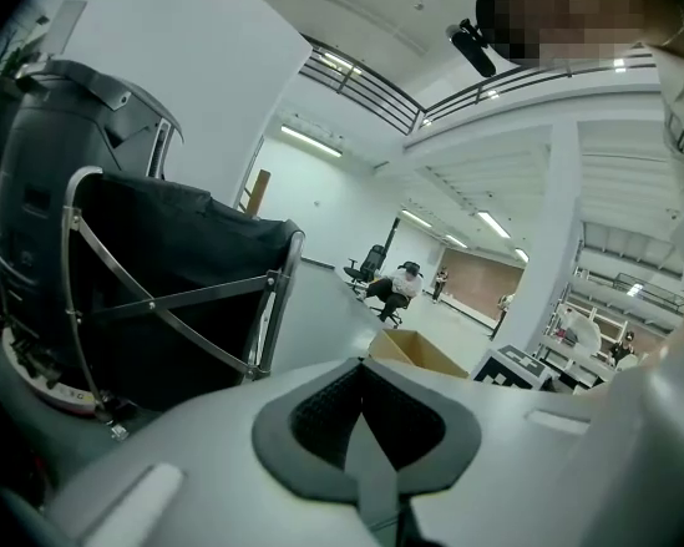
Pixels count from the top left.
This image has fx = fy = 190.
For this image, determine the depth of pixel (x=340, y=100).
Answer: Approximately 223 centimeters.
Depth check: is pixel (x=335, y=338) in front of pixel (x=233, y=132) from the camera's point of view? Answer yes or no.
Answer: No.
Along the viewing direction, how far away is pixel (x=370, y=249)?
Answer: Approximately 443 centimeters.
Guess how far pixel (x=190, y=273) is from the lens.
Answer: Approximately 30 centimeters.
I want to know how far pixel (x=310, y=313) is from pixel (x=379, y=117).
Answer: Approximately 309 centimeters.
